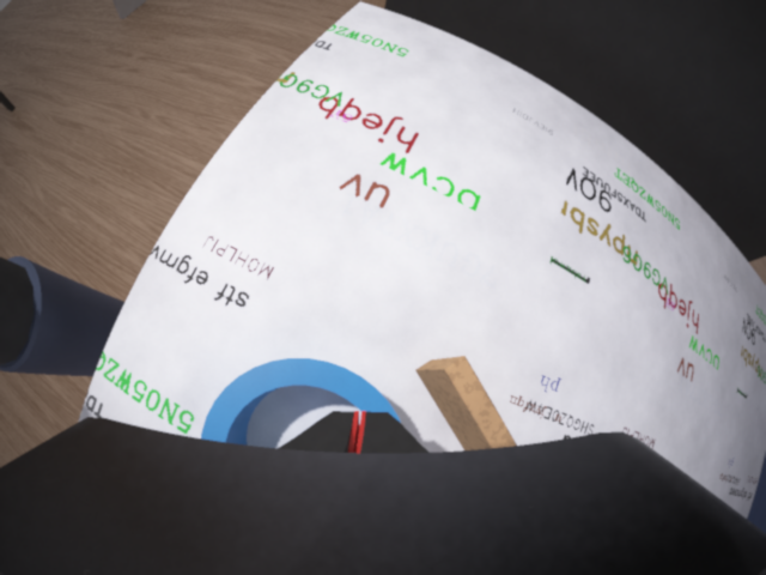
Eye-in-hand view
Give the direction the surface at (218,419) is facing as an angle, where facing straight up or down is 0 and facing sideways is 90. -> About 0 degrees
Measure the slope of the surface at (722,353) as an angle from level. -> About 0 degrees
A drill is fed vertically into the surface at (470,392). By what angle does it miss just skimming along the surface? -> About 90 degrees
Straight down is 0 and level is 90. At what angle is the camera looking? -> About 16 degrees
